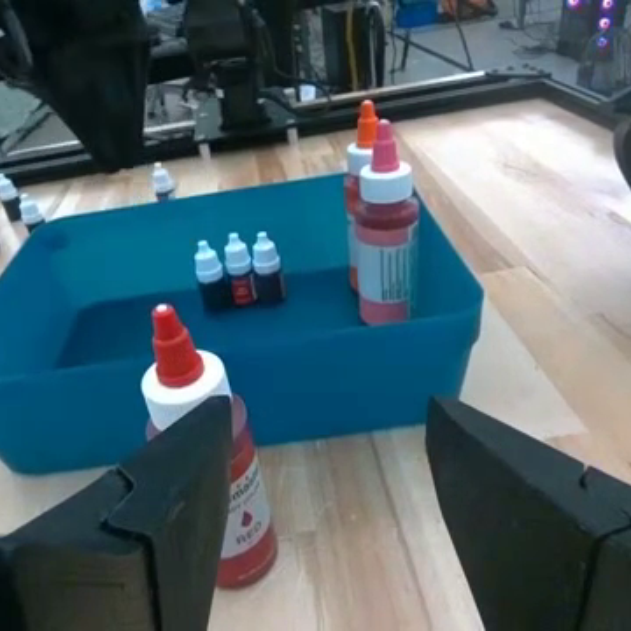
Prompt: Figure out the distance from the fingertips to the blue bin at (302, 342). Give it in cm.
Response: 12.9 centimeters.

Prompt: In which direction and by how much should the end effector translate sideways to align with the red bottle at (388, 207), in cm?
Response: Right 5.0 centimeters.

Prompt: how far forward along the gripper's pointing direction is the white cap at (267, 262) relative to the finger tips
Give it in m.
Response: 0.263 meters.

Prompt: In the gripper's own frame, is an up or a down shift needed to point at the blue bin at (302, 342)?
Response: Down.

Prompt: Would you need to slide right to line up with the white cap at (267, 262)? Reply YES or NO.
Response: NO.

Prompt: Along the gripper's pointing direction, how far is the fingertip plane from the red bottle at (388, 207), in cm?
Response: 20.5 centimeters.

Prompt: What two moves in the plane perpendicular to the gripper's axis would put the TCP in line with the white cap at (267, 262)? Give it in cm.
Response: Left 1.4 centimeters and down 4.0 centimeters.

